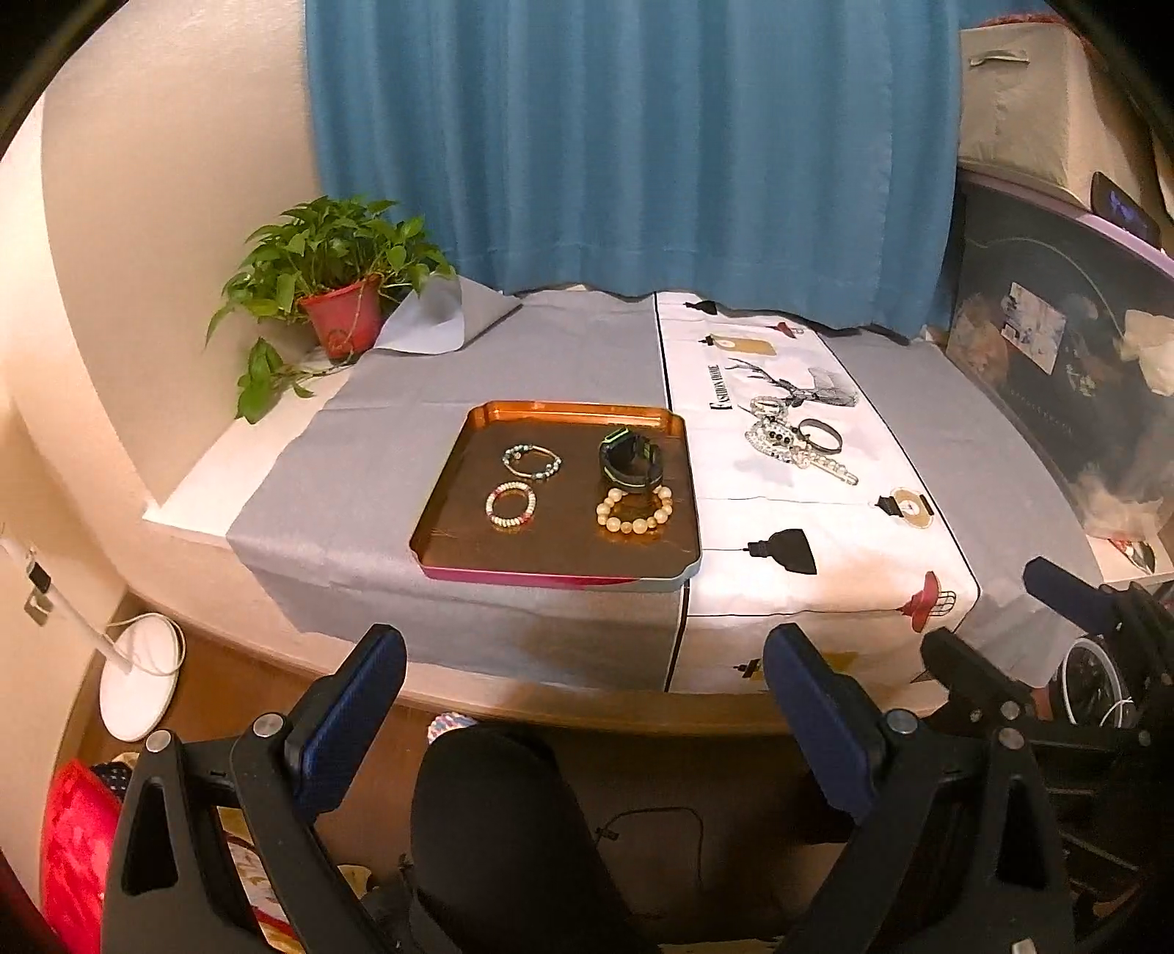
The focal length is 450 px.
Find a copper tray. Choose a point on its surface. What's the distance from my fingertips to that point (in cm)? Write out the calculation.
Where the fingertips would meet: at (583, 616), depth ≈ 13.1 cm
Copper tray: at (560, 548), depth ≈ 39.3 cm
Forward = object depth - fingertip depth = 39.3 - 13.1 = 26.2 cm
Right of the fingertips ≈ -2.1 cm
Down from the fingertips ≈ 0.9 cm
Total distance = sqrt(forward^2 + right^2 + down^2) = sqrt(26.2^2 + (-2.1)^2 + 0.9^2) = 26.3 cm
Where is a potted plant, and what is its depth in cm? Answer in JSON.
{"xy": [336, 266], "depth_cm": 59.7}
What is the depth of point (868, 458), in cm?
47.8
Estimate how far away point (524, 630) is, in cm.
40.8
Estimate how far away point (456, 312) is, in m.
0.74
